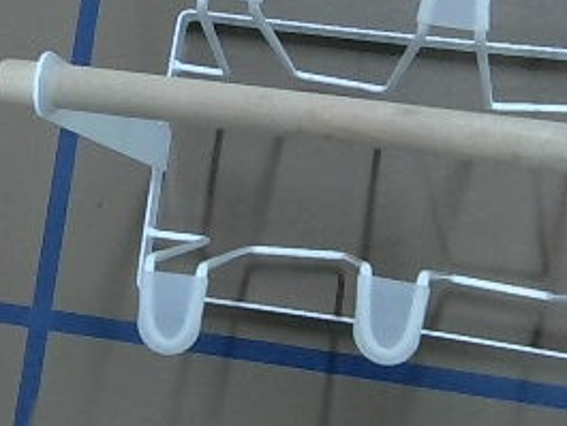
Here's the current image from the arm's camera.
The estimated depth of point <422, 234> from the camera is 0.444 m.
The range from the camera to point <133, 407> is 0.453 m.
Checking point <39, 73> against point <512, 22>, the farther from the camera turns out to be point <512, 22>.
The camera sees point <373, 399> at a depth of 0.442 m.
